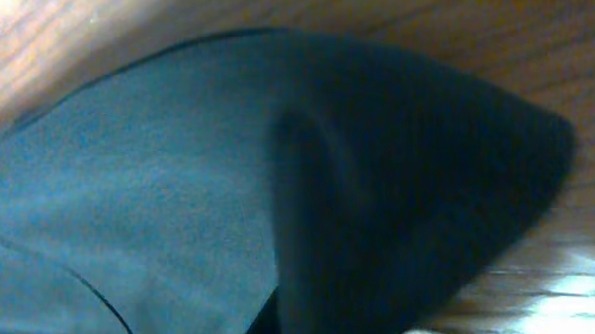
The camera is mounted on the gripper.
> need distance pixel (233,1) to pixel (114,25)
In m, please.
roughly 0.037 meters
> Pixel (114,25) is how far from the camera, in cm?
The depth is 9.5 centimeters.
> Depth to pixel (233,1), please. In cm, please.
7.7 centimeters from the camera.
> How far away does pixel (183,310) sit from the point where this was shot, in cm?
11.6 centimeters from the camera.
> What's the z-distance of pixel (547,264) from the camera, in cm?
The depth is 6.6 centimeters.
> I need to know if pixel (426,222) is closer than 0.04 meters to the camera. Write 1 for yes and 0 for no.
0
